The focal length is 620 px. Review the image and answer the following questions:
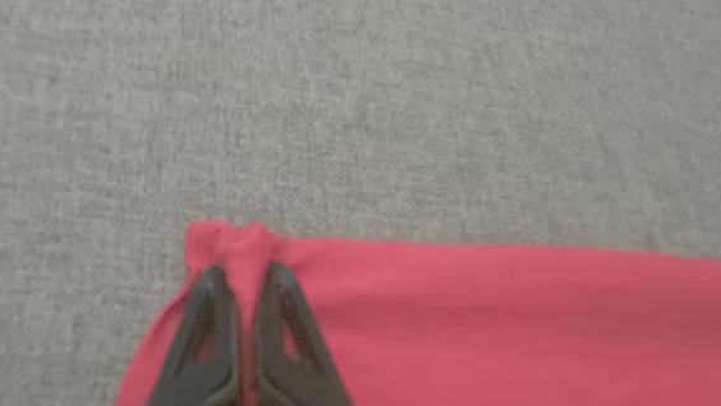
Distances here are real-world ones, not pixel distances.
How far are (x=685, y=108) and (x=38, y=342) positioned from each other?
16.8 centimetres

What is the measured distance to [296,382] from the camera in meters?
0.079

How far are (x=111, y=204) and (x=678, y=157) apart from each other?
0.137 m

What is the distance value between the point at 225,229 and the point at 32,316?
0.035m

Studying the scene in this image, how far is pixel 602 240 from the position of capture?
0.465 ft

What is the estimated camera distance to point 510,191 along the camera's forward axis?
13.9 cm

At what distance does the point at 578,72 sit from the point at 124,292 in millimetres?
127

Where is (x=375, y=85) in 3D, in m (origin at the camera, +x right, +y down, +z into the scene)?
(0.003, -0.026, 0.140)

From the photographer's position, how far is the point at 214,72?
125mm

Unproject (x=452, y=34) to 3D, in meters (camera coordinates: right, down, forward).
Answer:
(0.022, -0.041, 0.158)

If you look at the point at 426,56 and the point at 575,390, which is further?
the point at 426,56

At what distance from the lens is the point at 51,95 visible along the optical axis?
0.108 meters

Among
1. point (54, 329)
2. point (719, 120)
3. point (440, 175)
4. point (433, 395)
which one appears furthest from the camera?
point (719, 120)

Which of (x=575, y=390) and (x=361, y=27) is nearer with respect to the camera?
(x=575, y=390)

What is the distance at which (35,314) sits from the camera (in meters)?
0.089

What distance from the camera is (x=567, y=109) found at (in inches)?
6.29

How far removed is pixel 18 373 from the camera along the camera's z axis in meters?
0.084

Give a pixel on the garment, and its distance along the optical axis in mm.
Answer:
(637, 405), 124 mm
